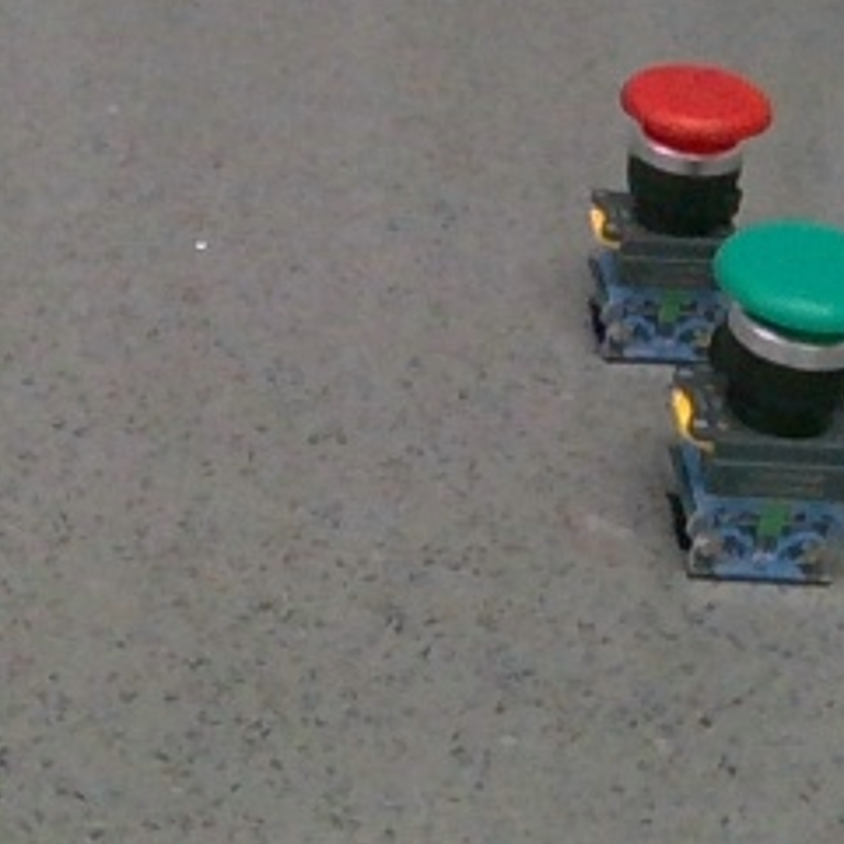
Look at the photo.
Question: A person stands in front of the camera, facing it. Which of their hands, left or right, is farther from the green-capped button at x=814, y=281?
Answer: Right.

Question: If you pull the red button at x=688, y=106 toward the centre of the photo, on which side of it are you, left or right?
Answer: Left.

Question: To reach the red button at x=688, y=106 from the image centre, should the gripper move away from or towards the image's left edge?
Answer: Away from.

Question: Which side of the image, left or right, is farther from the green-capped button at x=814, y=281?
Answer: Left.

